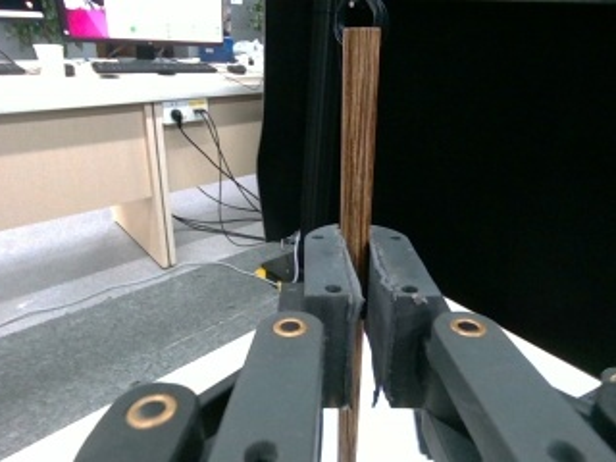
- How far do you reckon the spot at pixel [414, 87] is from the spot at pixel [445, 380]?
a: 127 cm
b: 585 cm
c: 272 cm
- a
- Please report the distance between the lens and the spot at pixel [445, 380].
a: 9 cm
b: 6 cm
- b
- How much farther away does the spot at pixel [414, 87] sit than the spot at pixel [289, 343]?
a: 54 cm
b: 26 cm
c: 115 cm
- c
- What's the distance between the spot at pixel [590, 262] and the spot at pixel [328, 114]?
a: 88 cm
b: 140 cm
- a
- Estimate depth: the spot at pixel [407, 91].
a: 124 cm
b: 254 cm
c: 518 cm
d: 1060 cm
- a
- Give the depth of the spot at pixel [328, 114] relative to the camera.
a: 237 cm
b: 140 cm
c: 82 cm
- b
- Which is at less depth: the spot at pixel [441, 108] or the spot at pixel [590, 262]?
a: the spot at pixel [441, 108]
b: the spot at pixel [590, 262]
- b
